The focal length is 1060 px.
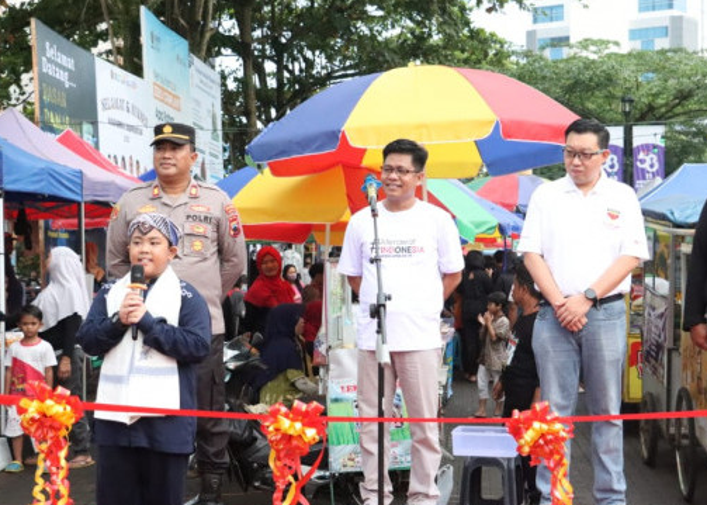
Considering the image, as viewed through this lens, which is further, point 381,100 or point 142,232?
point 381,100

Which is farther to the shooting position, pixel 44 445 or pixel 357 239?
pixel 357 239

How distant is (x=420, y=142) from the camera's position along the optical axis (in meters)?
6.71

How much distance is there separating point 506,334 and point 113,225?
19.8ft

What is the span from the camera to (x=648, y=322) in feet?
30.4

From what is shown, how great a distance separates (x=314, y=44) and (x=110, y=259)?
65.9ft

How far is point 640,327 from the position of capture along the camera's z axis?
405 inches

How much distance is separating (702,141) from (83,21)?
83.2ft

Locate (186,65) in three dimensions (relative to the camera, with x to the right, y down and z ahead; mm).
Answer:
(-2733, -3056, 17589)

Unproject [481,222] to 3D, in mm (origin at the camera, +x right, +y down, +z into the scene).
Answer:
(1700, -392, 14103)

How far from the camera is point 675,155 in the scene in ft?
130

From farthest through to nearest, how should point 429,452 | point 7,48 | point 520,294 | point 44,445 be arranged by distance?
1. point 7,48
2. point 520,294
3. point 429,452
4. point 44,445

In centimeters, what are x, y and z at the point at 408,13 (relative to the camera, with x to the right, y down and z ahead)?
(111, -482, 2160)

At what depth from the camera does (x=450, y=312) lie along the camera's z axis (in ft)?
49.1

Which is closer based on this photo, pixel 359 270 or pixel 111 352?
pixel 111 352

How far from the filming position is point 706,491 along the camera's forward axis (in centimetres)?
781

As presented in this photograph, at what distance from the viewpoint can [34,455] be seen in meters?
9.47

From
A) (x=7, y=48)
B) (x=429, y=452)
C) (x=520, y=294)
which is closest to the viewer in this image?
(x=429, y=452)

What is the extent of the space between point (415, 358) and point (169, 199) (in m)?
1.47

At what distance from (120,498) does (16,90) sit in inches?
740

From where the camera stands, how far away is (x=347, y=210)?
933cm

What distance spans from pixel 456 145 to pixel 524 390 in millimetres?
2388

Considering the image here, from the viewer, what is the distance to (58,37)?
1329 cm
